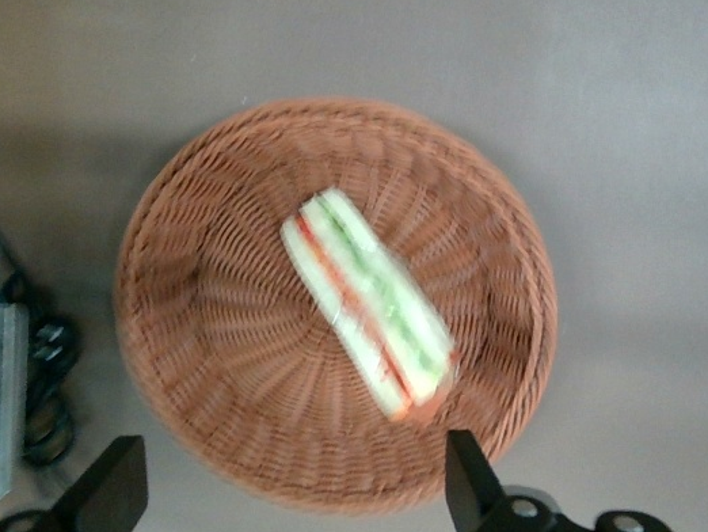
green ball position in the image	Green ball not found.
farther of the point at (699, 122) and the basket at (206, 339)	The basket at (206, 339).
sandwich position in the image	(368, 304)
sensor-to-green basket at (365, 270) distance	No green basket in view.
